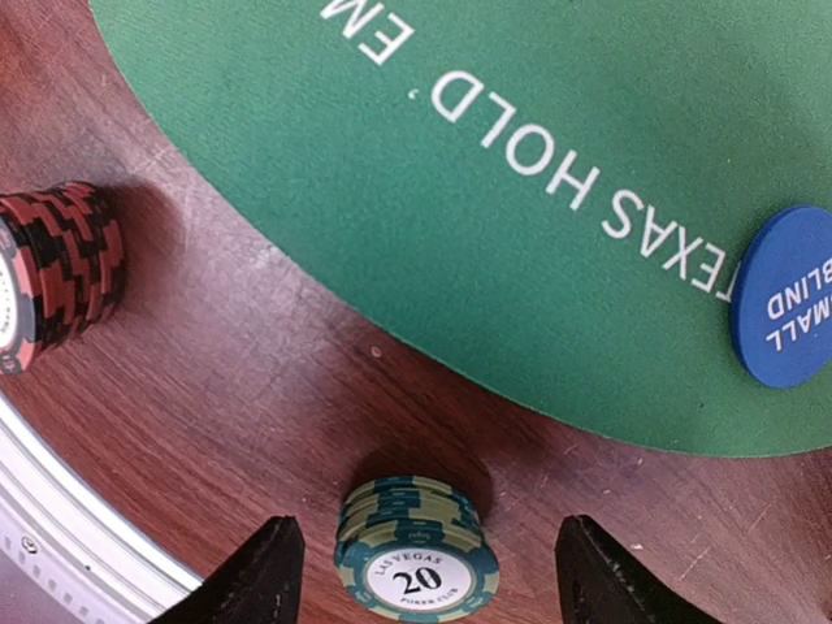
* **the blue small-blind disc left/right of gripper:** Right
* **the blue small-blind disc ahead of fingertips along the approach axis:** 15 mm
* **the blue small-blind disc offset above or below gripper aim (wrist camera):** 53 mm up
